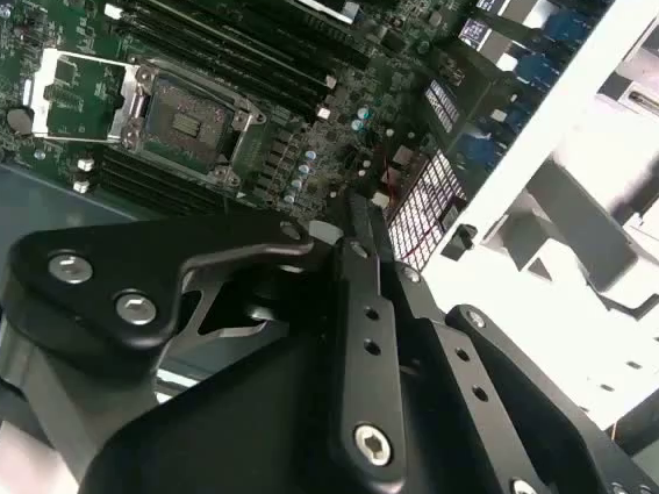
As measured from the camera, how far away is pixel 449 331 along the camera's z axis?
9.9cm

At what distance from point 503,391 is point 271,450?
62 millimetres

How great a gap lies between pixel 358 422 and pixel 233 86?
0.997 ft

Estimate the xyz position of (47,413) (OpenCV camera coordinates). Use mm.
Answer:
(-44, 26, 71)

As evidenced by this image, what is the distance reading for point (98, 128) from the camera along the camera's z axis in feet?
1.133

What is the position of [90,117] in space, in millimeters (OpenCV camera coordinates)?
(-180, -97, 341)

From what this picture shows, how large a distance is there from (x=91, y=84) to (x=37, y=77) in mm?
56

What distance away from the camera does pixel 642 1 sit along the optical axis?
0.159 meters

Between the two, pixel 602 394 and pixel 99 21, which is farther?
pixel 602 394

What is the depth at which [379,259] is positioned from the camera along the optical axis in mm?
129

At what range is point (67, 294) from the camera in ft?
0.222

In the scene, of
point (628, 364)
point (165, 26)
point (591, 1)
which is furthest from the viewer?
point (628, 364)

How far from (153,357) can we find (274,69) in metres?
0.285

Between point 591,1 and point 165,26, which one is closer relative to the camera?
point 591,1

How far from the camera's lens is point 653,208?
0.364 meters

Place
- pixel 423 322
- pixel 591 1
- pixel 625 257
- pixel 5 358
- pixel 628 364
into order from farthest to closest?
pixel 628 364, pixel 625 257, pixel 591 1, pixel 423 322, pixel 5 358

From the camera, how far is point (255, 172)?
0.361 metres

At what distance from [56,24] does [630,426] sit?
7.222 ft

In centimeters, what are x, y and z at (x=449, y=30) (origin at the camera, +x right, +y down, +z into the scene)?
(7.9, -14.3, 30.2)

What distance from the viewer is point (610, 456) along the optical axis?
3.34 inches

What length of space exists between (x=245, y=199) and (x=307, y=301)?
10.83 inches

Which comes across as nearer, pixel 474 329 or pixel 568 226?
pixel 474 329

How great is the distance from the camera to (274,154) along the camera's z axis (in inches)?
13.71
